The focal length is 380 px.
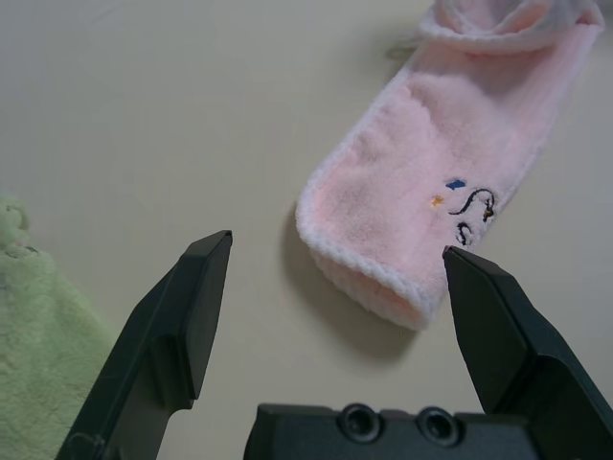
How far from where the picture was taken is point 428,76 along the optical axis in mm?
268

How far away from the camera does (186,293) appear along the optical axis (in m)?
0.089

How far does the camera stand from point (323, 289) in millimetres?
218

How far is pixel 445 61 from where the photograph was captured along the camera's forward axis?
0.904ft

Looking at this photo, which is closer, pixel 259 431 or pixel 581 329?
pixel 259 431

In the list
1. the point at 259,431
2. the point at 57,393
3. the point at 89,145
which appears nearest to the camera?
the point at 259,431

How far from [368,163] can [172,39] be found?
191mm

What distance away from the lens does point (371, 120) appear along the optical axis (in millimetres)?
251

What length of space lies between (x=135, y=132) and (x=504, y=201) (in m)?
0.245

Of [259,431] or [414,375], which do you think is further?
[414,375]

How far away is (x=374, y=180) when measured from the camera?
227 millimetres

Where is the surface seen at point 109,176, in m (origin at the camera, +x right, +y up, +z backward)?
(-0.131, 0.037, -0.250)

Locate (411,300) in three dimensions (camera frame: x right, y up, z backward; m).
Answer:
(0.048, -0.031, -0.175)

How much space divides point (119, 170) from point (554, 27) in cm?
32.1

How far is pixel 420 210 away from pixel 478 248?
2.13 inches

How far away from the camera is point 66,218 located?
0.238 meters

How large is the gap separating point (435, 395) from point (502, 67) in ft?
0.751

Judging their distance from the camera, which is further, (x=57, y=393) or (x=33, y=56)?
(x=33, y=56)

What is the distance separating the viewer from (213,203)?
0.780ft

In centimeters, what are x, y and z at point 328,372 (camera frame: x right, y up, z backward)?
(1.1, -7.5, -20.3)

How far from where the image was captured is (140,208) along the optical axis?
0.239 m

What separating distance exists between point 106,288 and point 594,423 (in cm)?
22.1

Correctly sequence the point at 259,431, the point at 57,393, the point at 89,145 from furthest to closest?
the point at 89,145, the point at 57,393, the point at 259,431
